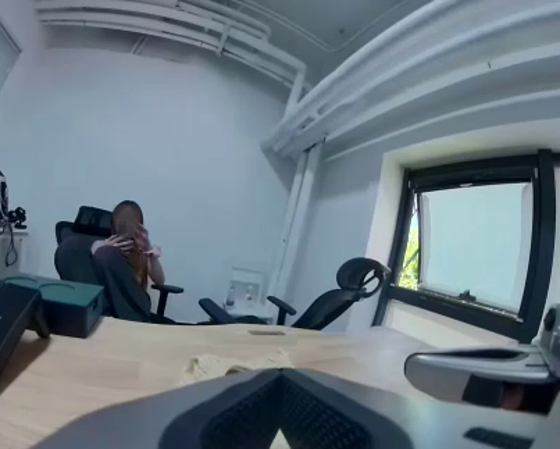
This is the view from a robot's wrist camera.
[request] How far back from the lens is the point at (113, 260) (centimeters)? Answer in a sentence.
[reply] From the viewpoint of this photo, the point at (113, 260) is 68.9 cm away.
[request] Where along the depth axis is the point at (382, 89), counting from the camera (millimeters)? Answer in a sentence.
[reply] The camera is separated from the point at (382, 89) by 1046 mm.
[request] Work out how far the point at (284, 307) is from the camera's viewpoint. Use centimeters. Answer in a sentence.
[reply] Along the camera's viewing axis, the point at (284, 307) is 126.4 cm out.
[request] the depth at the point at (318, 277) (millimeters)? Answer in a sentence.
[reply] The point at (318, 277) appears at a camera distance of 1568 mm.
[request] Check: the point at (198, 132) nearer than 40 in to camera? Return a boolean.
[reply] False
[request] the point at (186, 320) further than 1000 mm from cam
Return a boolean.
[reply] True
